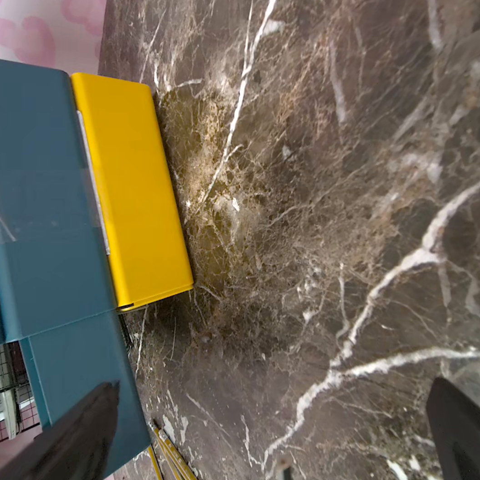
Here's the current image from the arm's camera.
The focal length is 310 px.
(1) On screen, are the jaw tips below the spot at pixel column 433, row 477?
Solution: no
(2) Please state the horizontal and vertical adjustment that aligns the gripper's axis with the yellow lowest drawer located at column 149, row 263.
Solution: 10.5cm left, 6.2cm down
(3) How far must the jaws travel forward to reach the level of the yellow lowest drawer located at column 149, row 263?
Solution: 16.5cm
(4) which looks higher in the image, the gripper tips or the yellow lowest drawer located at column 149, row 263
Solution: the yellow lowest drawer located at column 149, row 263
